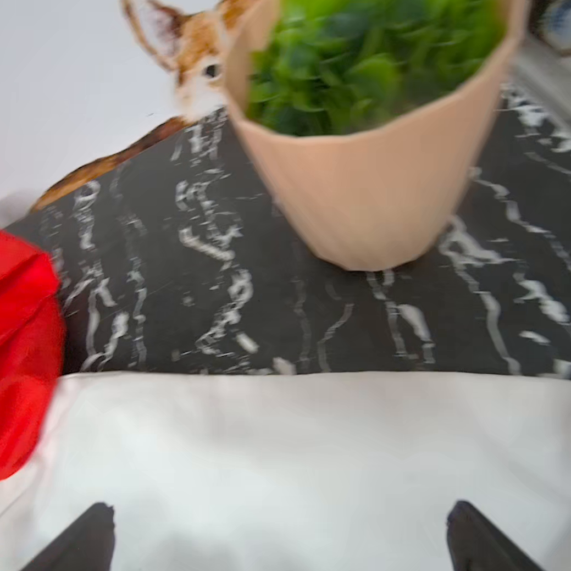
how far is the green plant off the gripper centerline, left or right (m)?
right 0.041 metres
In this picture, how far from the camera is the green plant (m)?
about 0.170 metres
